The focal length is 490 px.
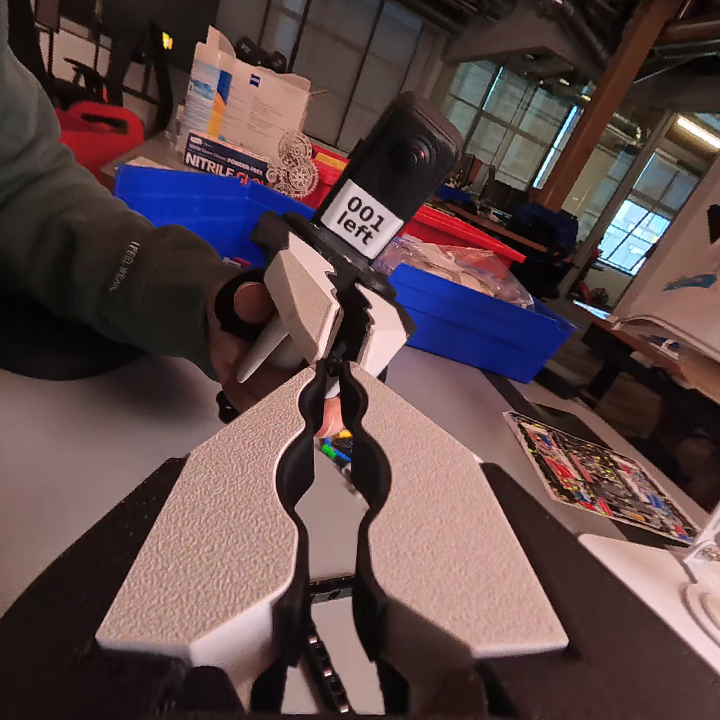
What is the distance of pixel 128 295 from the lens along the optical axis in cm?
32.1

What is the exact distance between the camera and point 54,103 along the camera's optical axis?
3.192 metres

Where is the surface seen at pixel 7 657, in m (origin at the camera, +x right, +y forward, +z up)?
(-0.045, 0.056, -0.038)

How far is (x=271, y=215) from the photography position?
0.799 feet

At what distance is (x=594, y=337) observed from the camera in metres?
2.317

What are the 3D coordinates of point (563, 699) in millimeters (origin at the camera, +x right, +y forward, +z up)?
(24, 55, -41)

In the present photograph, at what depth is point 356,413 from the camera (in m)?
0.123

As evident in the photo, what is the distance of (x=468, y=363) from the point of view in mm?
710

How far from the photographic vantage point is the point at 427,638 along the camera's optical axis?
6.3 centimetres

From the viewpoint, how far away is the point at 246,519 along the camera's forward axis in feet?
0.257

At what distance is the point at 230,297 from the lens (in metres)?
0.281
